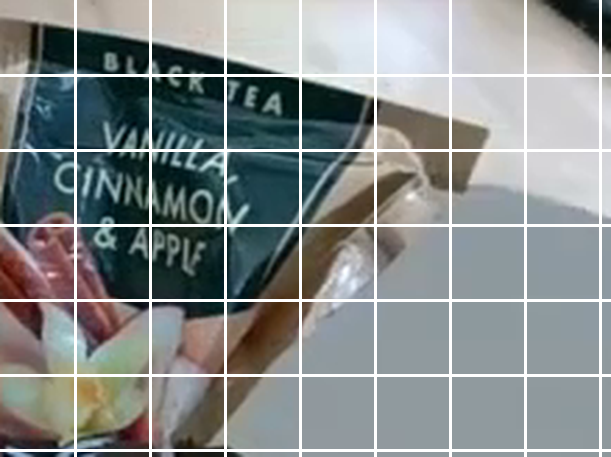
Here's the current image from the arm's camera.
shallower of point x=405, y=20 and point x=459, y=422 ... Point x=459, y=422.
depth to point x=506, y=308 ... 0.327m.
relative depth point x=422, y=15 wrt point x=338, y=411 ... 0.273m.
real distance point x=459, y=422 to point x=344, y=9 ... 0.287m.
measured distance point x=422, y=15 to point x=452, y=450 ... 0.322m.
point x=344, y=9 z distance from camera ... 0.501m.
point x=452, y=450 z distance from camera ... 0.262m.
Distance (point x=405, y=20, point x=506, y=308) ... 0.234m.
